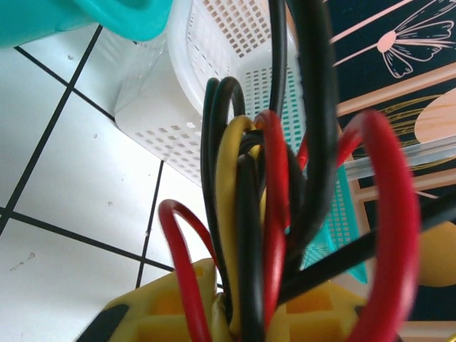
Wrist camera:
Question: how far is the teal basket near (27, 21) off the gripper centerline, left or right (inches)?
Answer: left 3.7

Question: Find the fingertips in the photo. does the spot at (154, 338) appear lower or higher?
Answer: lower

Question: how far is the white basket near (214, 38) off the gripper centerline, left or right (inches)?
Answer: left 0.9

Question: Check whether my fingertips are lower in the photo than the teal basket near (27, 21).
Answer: yes

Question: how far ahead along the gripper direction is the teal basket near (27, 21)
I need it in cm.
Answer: 7.8

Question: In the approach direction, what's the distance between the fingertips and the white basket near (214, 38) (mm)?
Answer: 421

